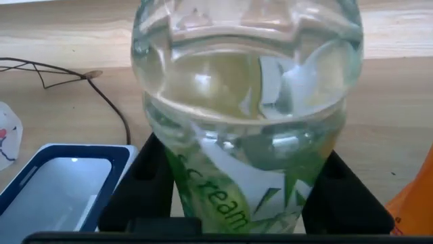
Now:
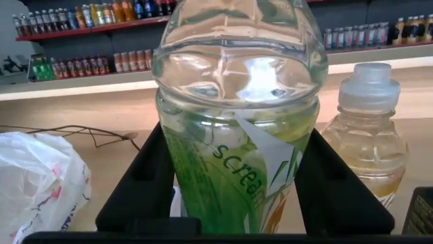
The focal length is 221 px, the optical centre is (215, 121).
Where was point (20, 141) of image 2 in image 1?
out of view
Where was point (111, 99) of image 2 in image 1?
[59, 22]
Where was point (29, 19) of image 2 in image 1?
out of view
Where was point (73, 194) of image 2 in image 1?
out of view
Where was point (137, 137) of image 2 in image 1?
[100, 76]
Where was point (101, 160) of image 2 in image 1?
[47, 105]
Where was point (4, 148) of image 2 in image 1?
out of view
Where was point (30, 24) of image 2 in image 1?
out of view
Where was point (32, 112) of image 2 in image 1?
out of view
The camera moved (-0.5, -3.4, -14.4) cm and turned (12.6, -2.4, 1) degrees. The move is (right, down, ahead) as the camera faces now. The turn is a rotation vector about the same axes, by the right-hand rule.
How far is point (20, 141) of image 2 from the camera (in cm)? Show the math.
In image 1: out of view, so can't triangulate
Depth by eye ~ 43.2 cm
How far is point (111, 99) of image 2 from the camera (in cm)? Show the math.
In image 1: (59, 22)
Lens distortion: small
Without the rotation = (59, 22) rotated by (-12.6, 2.4, -1) degrees = (81, 80)
Disparity in x = 81 - 111 = -30 px
Pixels from centre = 81 - 215 = -134 px
Depth = (focal length * move right - pixels from centre * move ahead) / disparity = (221 * (-0.5) - (-134) * (-14.4)) / (-30) = (-110.5 - 1929.6) / (-30) = -2040.1 / (-30) = 68.0 cm
